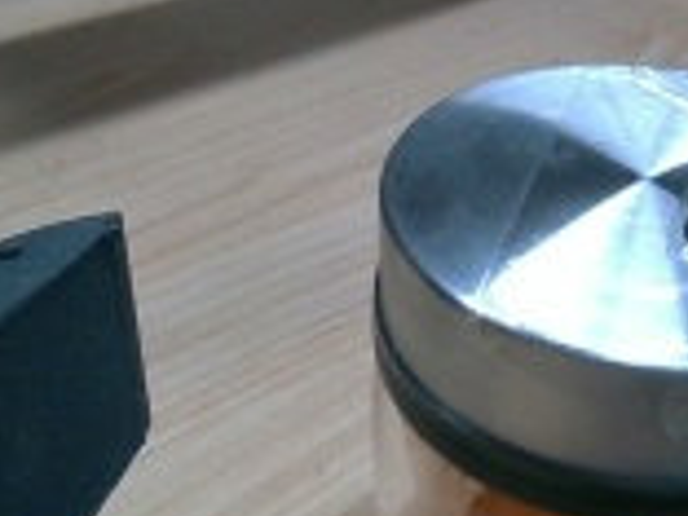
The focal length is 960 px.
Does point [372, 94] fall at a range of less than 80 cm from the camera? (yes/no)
yes
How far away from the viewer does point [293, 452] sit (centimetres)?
Its depth is about 24.1 cm.
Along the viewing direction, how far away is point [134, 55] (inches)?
Roughly 17.0 in.
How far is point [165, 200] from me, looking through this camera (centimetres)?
Roughly 33.5 cm from the viewpoint.
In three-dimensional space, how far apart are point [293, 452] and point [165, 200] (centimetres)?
Best guess: 12.4 cm.
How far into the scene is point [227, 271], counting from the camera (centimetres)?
Somewhere near 30.2 cm.
